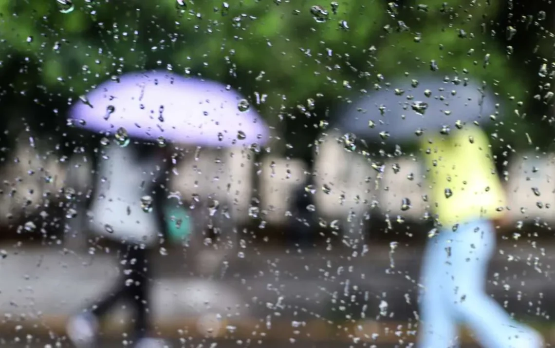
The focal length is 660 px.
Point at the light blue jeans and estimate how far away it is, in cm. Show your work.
Position in the image: (465, 293)
Endpoints: (444, 229), (484, 347)
Span in pixels = sqrt((484 - 444)^2 + (347 - 229)^2) = 125 px
Physical span ≈ 75.6 cm
Depth = focal length * physical span / span in pixels = 660 * 75.6 / 125 = 399.2 cm
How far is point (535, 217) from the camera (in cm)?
406.2
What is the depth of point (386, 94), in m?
3.939
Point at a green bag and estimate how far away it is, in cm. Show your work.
Position in the image: (177, 222)
Endpoints: (172, 204), (182, 241)
Span in pixels = sqrt((182 - 172)^2 + (241 - 204)^2) = 38 px
Physical span ≈ 22.9 cm
Depth = focal length * physical span / span in pixels = 660 * 22.9 / 38 = 397.7 cm
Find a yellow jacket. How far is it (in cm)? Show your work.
Position in the image: (463, 177)
Endpoints: (452, 129), (471, 218)
Span in pixels = sqrt((471 - 452)^2 + (218 - 129)^2) = 91 px
Physical span ≈ 54.4 cm
Depth = focal length * physical span / span in pixels = 660 * 54.4 / 91 = 394.5 cm
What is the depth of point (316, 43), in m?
3.919
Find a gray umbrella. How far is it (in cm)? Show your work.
Position in the image: (417, 108)
Endpoints: (338, 121), (494, 97)
Span in pixels = sqrt((494 - 338)^2 + (121 - 97)^2) = 158 px
Physical span ≈ 94.2 cm
Depth = focal length * physical span / span in pixels = 660 * 94.2 / 158 = 393.5 cm
